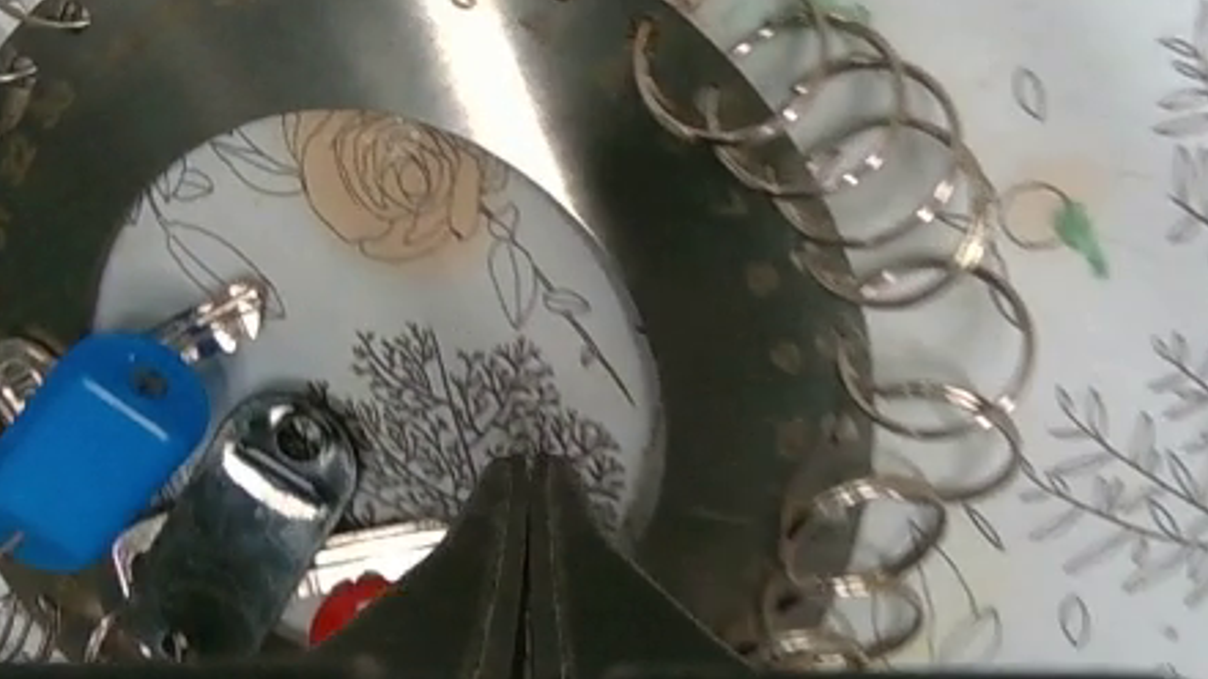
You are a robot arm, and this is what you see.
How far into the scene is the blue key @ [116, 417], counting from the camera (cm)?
It's roughly 15.0 cm from the lens.
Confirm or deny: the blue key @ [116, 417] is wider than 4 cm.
no
